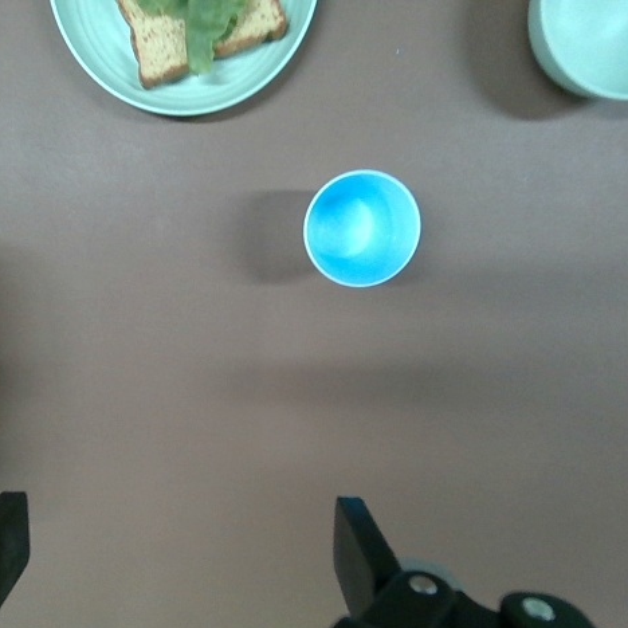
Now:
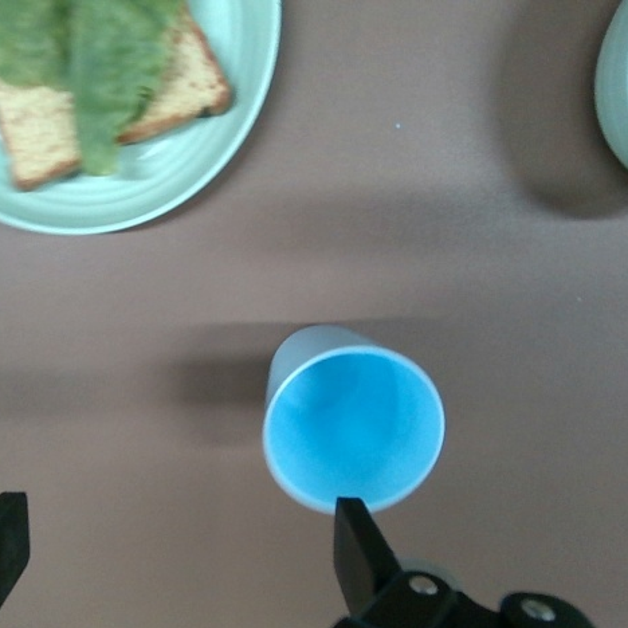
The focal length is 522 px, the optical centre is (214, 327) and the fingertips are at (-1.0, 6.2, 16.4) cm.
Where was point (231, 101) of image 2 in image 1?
[286, 29]
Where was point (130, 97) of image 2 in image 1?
[224, 20]
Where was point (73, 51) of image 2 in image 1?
out of view
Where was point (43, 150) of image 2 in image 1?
[161, 58]
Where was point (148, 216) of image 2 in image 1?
[225, 104]
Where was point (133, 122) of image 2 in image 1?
[223, 40]
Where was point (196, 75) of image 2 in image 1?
[265, 10]
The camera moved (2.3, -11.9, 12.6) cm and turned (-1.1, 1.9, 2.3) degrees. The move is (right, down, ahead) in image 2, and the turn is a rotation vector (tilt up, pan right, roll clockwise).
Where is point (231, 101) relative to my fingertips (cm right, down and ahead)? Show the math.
In image 1: (286, 29)
Lens distortion: small
Corrected for the turn = (286, 29) rotated by (1.1, -1.9, -2.3) degrees = (257, 14)
Parallax in y = 14 - 101 = -87 px
Pixels from centre = 14 - 327 = -313 px
Depth = (focal length · move down - pixels from centre · move ahead) / parallax = (522 · (-11.9) - (-313) · 12.6) / (-87) = (-6211.8 - (-3943.8)) / (-87) = -2268 / (-87) = 26.1 cm
Right of the camera = (x - centre x) · depth / focal length = (231 - 214) · 26.1 / 522 = 0.9 cm
Down from the camera = (y - centre y) · depth / focal length = (101 - 327) · 26.1 / 522 = -11.3 cm
From the fingertips = (right, down, depth) - fingertips = (0.9, -11.3, 26.1) - (-1.0, 6.2, 16.4) = (1.9, -17.5, 9.7) cm
Is that point where the fingertips would close? no
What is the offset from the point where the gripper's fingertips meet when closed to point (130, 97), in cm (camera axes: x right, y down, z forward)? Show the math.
In image 1: (224, 20)
Lens distortion: small
Corrected for the turn = (224, 20) rotated by (1.1, -1.9, -2.3) degrees = (194, 6)
Parallax in y = 6 - 97 = -91 px
Pixels from centre = 6 - 327 = -321 px
Depth = (focal length · move down - pixels from centre · move ahead) / parallax = (522 · (-11.9) - (-321) · 12.6) / (-91) = (-6211.8 - (-4044.6)) / (-91) = -2167.2 / (-91) = 23.8 cm
Right of the camera = (x - centre x) · depth / focal length = (130 - 214) · 23.8 / 522 = -3.8 cm
Down from the camera = (y - centre y) · depth / focal length = (97 - 327) · 23.8 / 522 = -10.5 cm
From the fingertips = (right, down, depth) - fingertips = (-3.8, -10.5, 23.8) - (-1.0, 6.2, 16.4) = (-2.8, -16.7, 7.4) cm
Is that point where the fingertips would close? no
